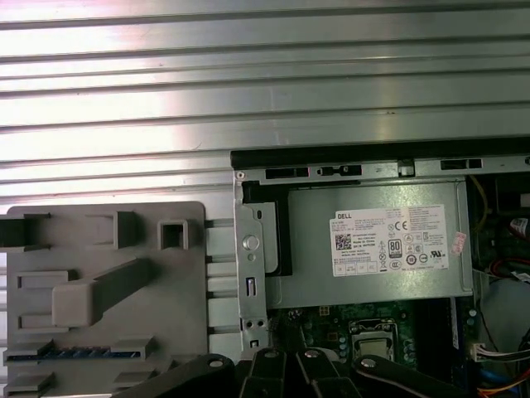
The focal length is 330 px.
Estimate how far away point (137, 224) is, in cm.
36.4
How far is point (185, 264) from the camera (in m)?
0.363
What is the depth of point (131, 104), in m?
0.373
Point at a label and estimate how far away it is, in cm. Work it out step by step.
Pixel: (374, 240)
Opposite edges: (331, 244), (446, 235)
Size in pixels = √((446 − 331)² + (244 − 235)²) = 115 px
Real size ≈ 7.7 cm
Distance = focal length × real size / size in pixels = 330 × 7.7 / 115 = 22.1 cm
